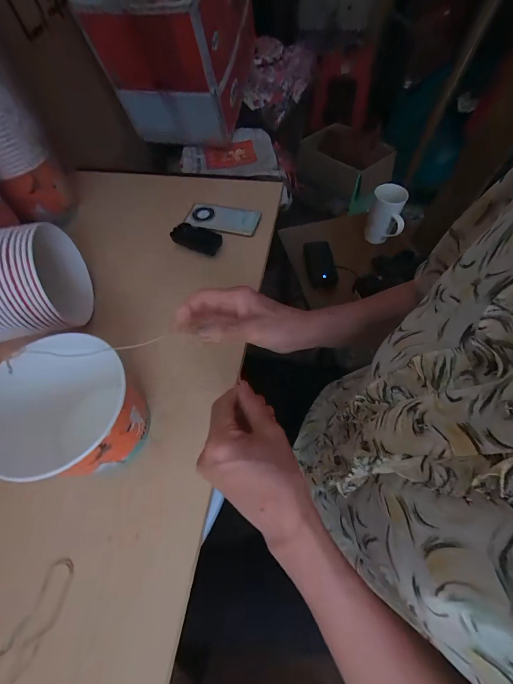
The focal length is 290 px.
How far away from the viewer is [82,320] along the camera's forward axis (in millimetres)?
557

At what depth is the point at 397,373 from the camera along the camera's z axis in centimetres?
25.1

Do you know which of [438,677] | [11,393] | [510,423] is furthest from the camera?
[11,393]

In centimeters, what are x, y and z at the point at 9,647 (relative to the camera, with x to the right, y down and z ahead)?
(-27.0, 33.3, 32.0)

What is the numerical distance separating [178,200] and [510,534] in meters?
0.869

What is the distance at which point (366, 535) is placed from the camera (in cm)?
24.3

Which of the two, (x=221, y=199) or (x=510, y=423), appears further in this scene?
(x=221, y=199)

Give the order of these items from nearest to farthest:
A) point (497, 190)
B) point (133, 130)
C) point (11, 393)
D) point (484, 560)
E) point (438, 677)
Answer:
point (484, 560), point (438, 677), point (497, 190), point (11, 393), point (133, 130)

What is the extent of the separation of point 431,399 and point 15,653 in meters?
0.499

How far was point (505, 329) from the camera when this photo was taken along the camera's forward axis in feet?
0.587

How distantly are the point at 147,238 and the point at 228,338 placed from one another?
0.623m

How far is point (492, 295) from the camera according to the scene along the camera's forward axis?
0.209 meters

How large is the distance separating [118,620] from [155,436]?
0.204 m

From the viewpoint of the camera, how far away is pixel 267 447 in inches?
9.37

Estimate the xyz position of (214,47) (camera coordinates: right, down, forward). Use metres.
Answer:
(-0.168, -1.164, 1.162)

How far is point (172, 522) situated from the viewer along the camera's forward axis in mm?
385

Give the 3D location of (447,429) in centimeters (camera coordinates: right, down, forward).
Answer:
(12.8, 5.8, 19.6)

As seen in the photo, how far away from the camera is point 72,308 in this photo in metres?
0.547

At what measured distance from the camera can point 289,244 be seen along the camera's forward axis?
925mm

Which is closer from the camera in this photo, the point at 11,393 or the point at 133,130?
the point at 11,393

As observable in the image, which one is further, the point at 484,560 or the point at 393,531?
the point at 393,531

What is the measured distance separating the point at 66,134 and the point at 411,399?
4.576 ft

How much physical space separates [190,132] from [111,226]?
1.905ft
